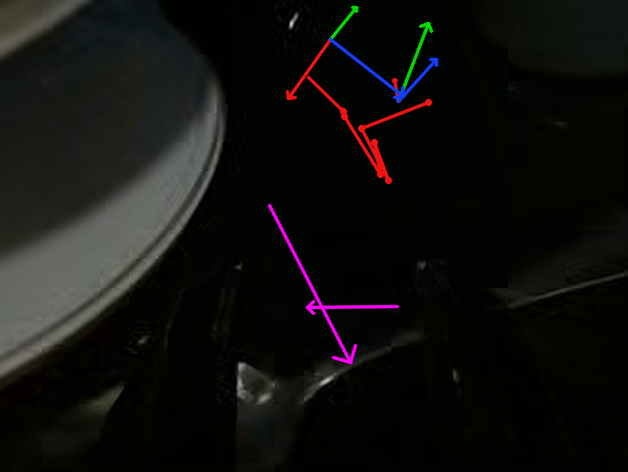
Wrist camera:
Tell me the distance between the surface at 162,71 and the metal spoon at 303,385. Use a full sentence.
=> In the real scene, the surface at 162,71 and the metal spoon at 303,385 are separated by 139 mm, point to point.
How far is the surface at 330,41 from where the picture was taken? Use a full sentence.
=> From where the picture was taken, the surface at 330,41 is about 313 mm away.
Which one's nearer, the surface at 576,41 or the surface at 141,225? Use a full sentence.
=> Out of the surface at 576,41 and the surface at 141,225, closest to the camera is the surface at 141,225.
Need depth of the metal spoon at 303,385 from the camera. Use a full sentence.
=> The metal spoon at 303,385 lies at roughly 178 mm from the camera.
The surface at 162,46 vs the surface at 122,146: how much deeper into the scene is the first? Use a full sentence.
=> The additional distance from the camera to the surface at 162,46, beyond the surface at 122,146, is 37 mm.
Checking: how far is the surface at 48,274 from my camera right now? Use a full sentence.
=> The distance from the camera to the surface at 48,274 is 202 mm.
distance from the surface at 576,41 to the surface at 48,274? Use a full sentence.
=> The Euclidean distance from the surface at 576,41 to the surface at 48,274 measures 196 mm.
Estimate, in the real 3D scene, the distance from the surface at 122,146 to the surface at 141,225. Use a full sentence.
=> The surface at 141,225 lies at a distance from the surface at 122,146 of about 35 mm.
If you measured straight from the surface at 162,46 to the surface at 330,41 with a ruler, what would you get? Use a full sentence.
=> The 3D distance between the surface at 162,46 and the surface at 330,41 comes to 77 mm.
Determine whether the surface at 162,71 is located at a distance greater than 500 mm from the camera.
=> Nope.
